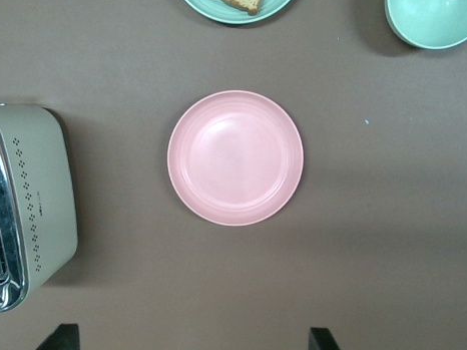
Give your best guess for how wide the pink plate is.
(A) 4 inches
(B) 2 inches
(C) 8 inches
=> C
Please tell me the depth of the pink plate as seen from the camera.
(A) 23 inches
(B) 13 inches
(C) 42 inches
=> A
